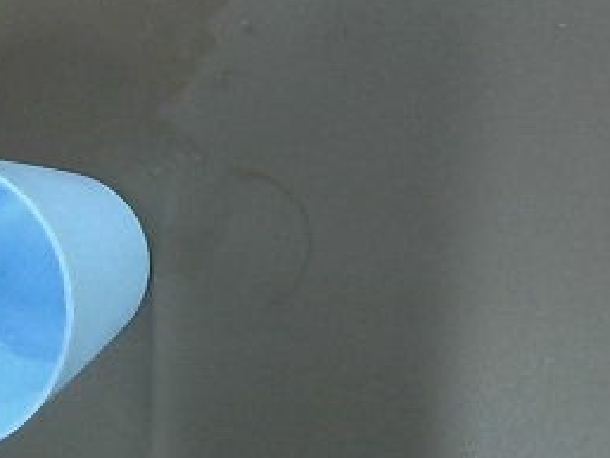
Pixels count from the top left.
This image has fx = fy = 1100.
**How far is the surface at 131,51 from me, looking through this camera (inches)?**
13.9 inches

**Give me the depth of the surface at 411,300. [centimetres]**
34.4 centimetres

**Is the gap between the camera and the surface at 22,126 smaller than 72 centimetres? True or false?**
true

